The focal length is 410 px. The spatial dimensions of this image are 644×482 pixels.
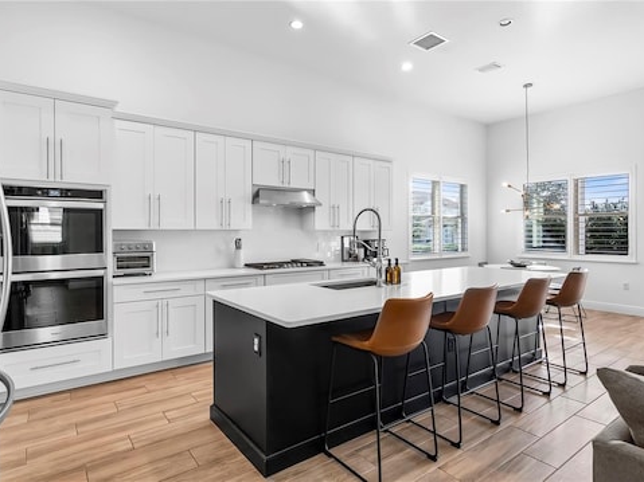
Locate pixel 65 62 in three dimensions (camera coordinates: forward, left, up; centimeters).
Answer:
(381, 242, 169)

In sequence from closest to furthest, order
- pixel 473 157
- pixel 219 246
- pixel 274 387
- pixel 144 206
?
pixel 274 387 < pixel 144 206 < pixel 219 246 < pixel 473 157

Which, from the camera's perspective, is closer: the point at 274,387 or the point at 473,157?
the point at 274,387

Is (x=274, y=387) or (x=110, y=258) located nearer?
(x=274, y=387)

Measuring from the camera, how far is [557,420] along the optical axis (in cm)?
281

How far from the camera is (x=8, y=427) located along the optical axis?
8.87ft

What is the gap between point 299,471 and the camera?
7.22 feet

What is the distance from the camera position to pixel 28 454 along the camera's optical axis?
2.38 metres

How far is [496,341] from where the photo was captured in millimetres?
3544

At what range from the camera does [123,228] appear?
12.4ft

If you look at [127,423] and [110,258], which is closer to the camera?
[127,423]

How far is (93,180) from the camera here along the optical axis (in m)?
3.42

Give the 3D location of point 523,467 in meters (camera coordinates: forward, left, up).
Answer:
(2.25, -1.11, -1.25)

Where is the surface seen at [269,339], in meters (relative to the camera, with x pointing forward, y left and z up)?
(2.20, 0.29, -0.53)

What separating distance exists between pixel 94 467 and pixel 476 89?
21.0ft

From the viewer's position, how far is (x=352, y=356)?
257 centimetres

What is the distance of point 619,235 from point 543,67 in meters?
3.02

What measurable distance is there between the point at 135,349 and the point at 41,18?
3.14 metres

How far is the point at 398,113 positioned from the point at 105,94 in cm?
438

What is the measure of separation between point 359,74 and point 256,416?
476cm

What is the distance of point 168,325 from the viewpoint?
3.75 m

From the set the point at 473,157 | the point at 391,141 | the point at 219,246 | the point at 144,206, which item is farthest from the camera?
the point at 473,157

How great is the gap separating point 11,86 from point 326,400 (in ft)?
10.7
